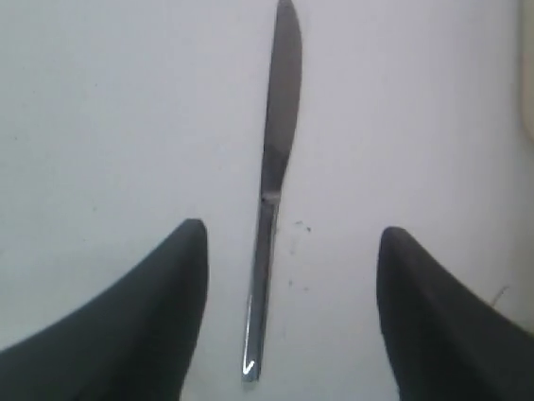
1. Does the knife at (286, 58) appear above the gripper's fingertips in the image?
Yes.
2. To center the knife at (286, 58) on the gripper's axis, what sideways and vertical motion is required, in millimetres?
Move the gripper 5 millimetres to the left and 35 millimetres up.
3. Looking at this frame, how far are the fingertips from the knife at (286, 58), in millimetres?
About 142 millimetres from the knife at (286, 58).
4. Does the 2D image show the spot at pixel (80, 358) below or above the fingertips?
In the 2D image, the spot at pixel (80, 358) is below the fingertips.
